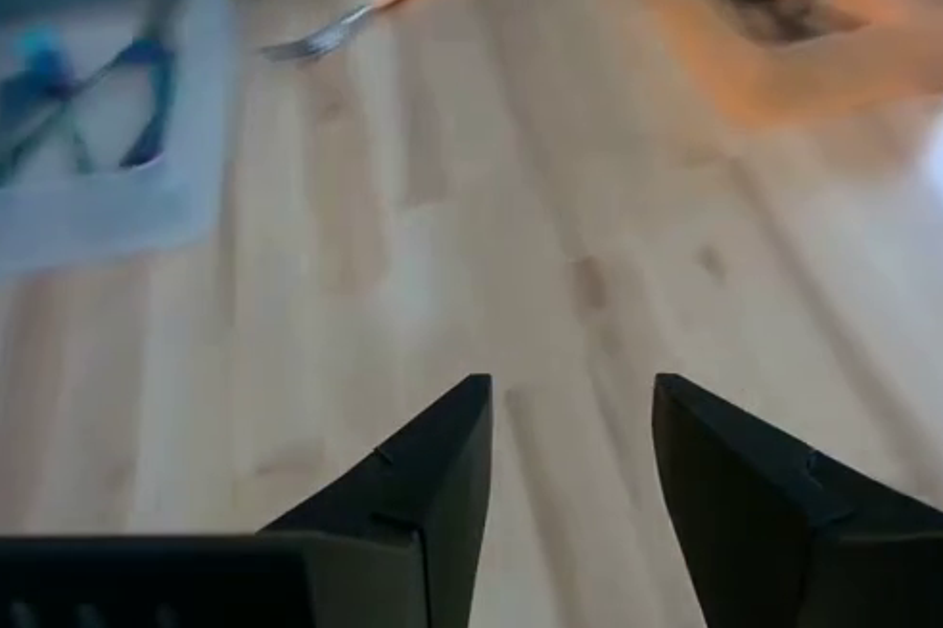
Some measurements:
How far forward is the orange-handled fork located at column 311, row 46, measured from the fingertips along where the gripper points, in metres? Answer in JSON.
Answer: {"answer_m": 0.397}
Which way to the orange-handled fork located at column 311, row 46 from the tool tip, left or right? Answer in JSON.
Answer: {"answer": "left"}
